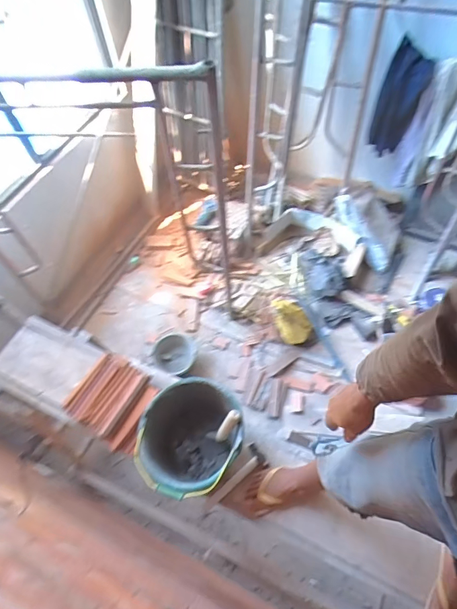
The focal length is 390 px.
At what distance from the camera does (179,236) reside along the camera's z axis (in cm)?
286.4

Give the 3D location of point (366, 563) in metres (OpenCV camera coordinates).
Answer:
(0.391, 0.733, 1.094)

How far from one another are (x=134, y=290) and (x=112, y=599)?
2.147 metres

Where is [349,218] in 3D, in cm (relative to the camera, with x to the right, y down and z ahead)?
(78.6, -55.8, 251.8)

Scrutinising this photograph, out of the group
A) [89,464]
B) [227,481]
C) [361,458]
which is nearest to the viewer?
[361,458]

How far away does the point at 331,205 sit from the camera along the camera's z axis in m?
2.739

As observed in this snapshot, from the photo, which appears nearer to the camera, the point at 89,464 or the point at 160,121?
the point at 89,464

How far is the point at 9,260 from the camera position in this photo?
2047 mm

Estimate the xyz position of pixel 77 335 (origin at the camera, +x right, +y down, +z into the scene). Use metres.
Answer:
(-0.585, 0.119, 1.498)

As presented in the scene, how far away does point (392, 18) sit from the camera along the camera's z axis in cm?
165.1

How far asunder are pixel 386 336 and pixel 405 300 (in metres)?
0.417

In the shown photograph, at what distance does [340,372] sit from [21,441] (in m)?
1.823

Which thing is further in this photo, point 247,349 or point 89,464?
point 247,349

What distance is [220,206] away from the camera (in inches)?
81.03

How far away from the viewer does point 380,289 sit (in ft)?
8.637

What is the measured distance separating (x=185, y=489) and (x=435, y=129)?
2150 mm

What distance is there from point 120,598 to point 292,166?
2.558 m

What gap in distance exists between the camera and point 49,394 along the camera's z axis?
1387mm

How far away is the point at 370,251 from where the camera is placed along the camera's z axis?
2.645 m

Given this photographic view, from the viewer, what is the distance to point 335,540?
1.129 metres

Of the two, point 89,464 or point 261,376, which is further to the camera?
point 261,376

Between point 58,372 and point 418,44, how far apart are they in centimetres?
213.5

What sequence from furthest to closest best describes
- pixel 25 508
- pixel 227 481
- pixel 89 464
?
1. pixel 89 464
2. pixel 227 481
3. pixel 25 508
